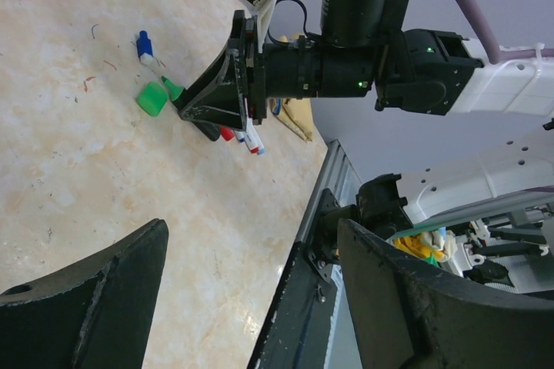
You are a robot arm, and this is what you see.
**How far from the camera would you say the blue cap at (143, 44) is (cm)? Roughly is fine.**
37 cm

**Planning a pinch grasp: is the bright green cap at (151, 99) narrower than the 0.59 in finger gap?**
no

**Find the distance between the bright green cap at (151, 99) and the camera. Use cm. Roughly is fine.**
35 cm

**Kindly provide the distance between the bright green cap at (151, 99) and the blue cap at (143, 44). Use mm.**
74 mm

